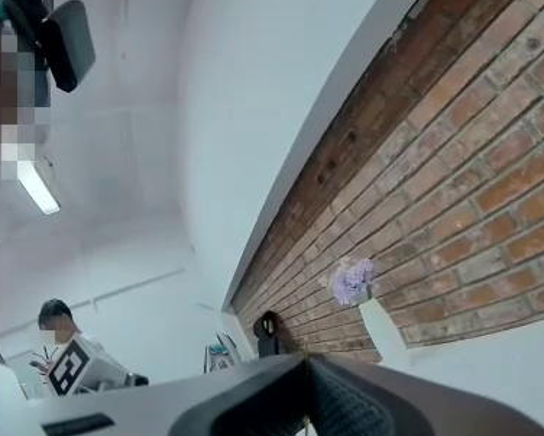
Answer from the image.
1. Which is nearer in depth, the surface at (214, 129) or the surface at (387, 103)?
surface at (387, 103)
2. In terms of distance to the camera, which is greater: the surface at (266, 278) or the surface at (210, 315)?
surface at (210, 315)
3. Tell me the distance from the camera to the surface at (132, 225). In meters, please.
3.02
4. is the surface at (360, 339) closer than 2 metres to the camera
Write 1 for yes and 0 for no.
1
5. Work out how far the surface at (149, 157) is from the camera's viewpoint. In meters, please.
2.46
6. Could you tell me how far apart the surface at (149, 157) and the surface at (210, 315) really are? In meters, please.
2.04
7. What's the length of the vector from the surface at (266, 278) to the surface at (360, 339)? In meters, please.
0.79
